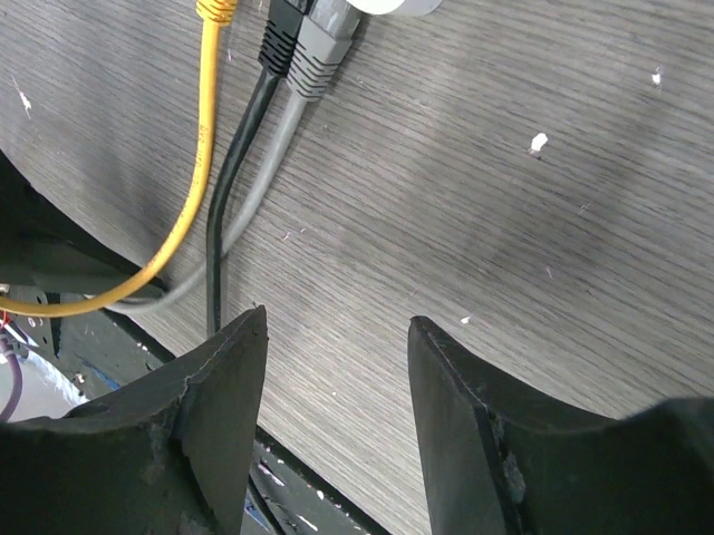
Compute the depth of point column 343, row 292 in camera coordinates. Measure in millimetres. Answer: ~189 millimetres
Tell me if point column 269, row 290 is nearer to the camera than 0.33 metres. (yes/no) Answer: yes
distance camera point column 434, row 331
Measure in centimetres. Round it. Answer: ~12 centimetres
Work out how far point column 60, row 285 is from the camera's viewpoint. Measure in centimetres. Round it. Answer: ~23 centimetres
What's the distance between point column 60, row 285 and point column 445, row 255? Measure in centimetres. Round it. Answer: ~19 centimetres
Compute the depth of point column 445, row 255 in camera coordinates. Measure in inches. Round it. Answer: ~6 inches
